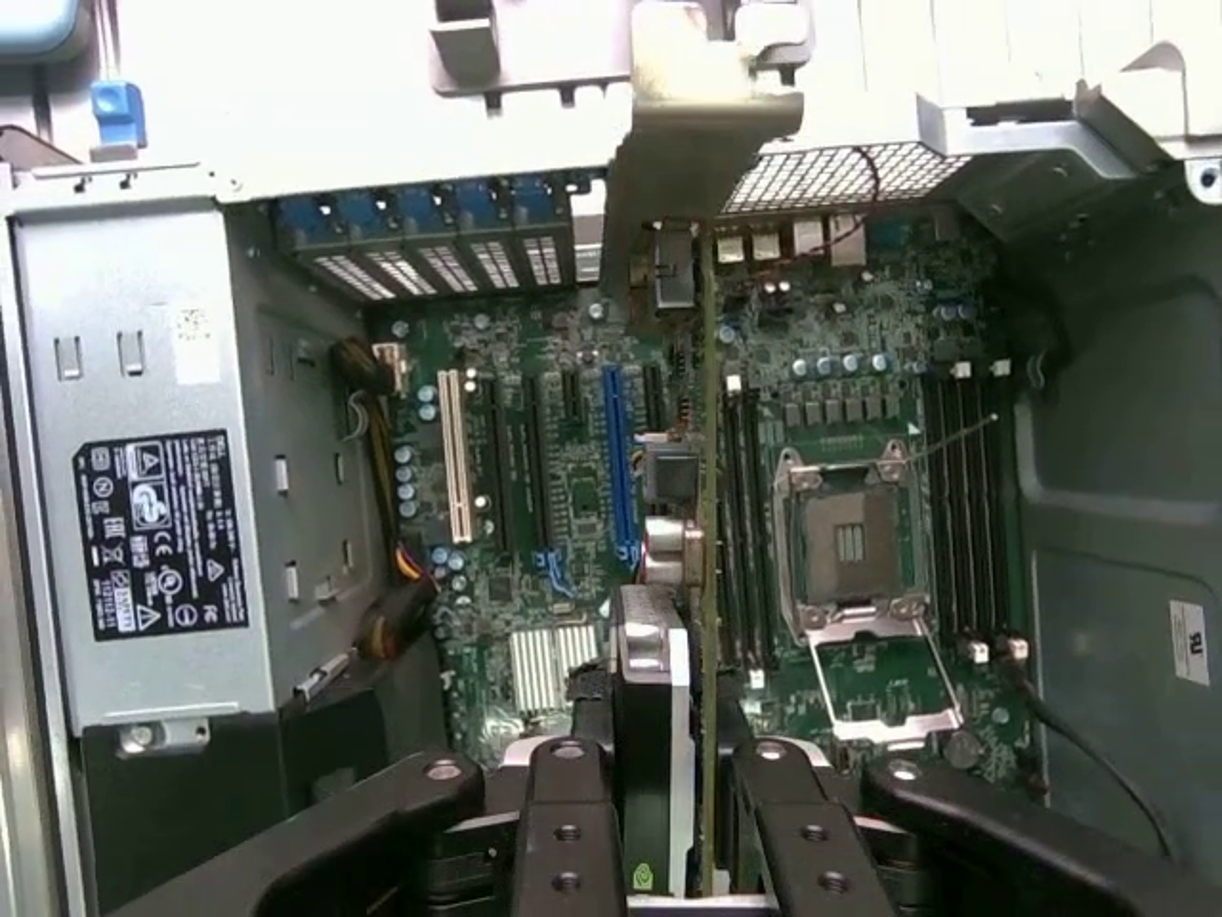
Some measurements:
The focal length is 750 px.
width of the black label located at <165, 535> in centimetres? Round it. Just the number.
5
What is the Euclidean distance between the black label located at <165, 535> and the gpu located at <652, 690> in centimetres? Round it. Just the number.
19
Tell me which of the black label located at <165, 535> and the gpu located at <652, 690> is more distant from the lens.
black label
